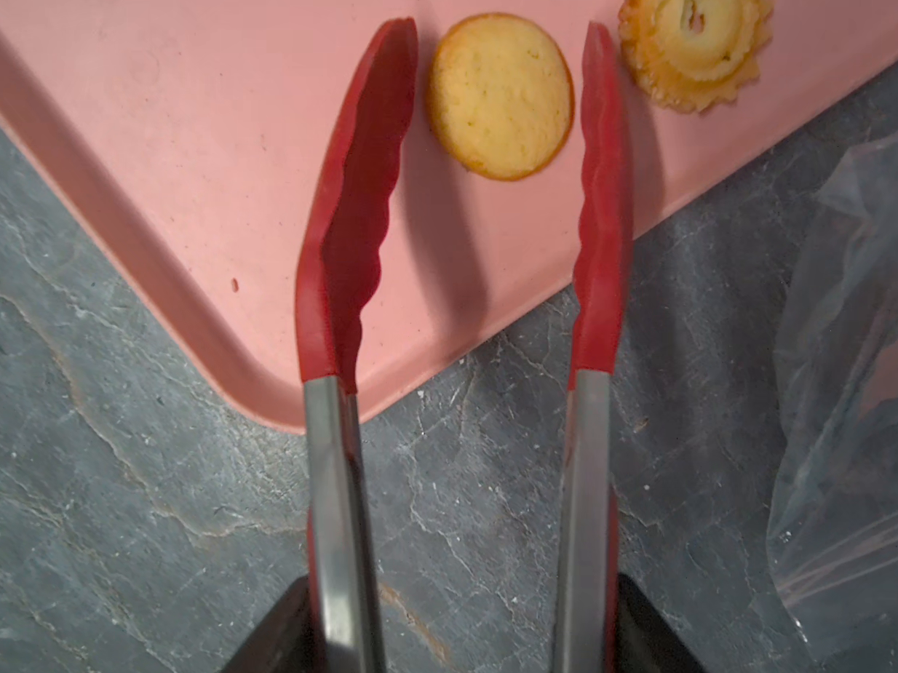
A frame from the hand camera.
Question: Assuming grippers parked at each side edge of the image and the closer one picks things up, will the right gripper pick up the swirled cookie at (696, 20)?
Answer: Yes

Question: Counting sideways only, which of the swirled cookie at (696, 20) or the plain round cookie at (499, 94) sits farther from the left side of the frame?
Answer: The swirled cookie

